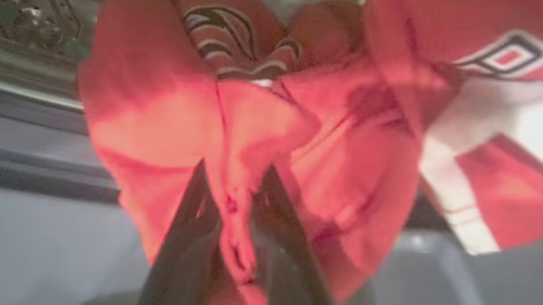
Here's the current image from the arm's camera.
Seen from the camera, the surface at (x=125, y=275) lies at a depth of 14.0 centimeters.
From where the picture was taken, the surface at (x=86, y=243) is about 14.3 centimeters away.
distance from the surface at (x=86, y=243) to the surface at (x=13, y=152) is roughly 4.7 centimeters
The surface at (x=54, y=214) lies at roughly 14.4 centimeters from the camera.
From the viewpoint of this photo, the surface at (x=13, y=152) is 14.7 centimeters away.
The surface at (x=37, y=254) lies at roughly 13.8 centimeters from the camera.
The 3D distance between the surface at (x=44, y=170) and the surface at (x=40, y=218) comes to 2.0 centimeters.
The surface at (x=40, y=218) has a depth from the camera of 14.2 centimeters.
